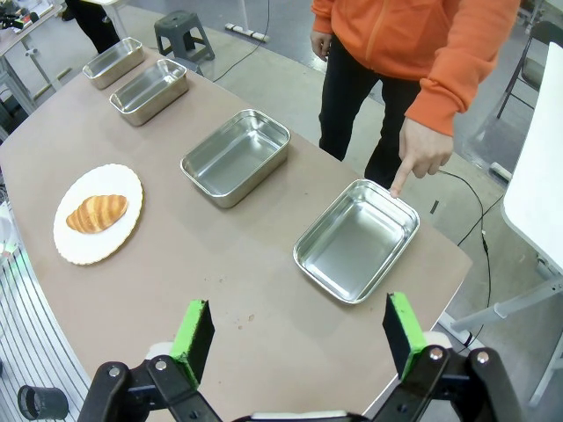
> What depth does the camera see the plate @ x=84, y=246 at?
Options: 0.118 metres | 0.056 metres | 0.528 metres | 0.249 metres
0.528 metres
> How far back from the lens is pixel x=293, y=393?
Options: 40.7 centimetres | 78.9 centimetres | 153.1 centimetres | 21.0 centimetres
40.7 centimetres
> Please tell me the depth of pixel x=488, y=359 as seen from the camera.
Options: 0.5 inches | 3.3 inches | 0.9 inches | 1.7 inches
3.3 inches
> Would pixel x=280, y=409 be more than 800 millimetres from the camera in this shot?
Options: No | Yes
No
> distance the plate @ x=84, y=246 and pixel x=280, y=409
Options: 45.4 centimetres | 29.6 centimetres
45.4 centimetres
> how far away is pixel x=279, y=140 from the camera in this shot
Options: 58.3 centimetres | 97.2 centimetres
58.3 centimetres
